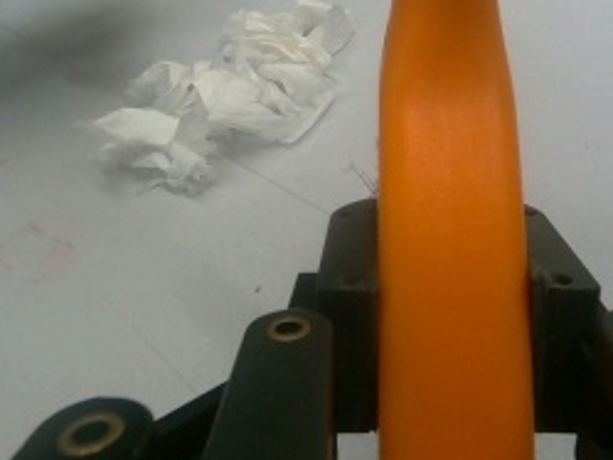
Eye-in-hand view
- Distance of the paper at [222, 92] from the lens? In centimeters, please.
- Somewhere near 29.0 cm.
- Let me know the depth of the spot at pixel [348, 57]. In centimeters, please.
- It's 32.8 cm away.
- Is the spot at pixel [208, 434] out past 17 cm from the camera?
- No.
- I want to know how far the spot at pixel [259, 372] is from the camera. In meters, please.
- 0.064 m from the camera.
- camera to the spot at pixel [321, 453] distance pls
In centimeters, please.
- Depth: 5.1 cm.
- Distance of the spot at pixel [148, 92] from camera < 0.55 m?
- Yes.
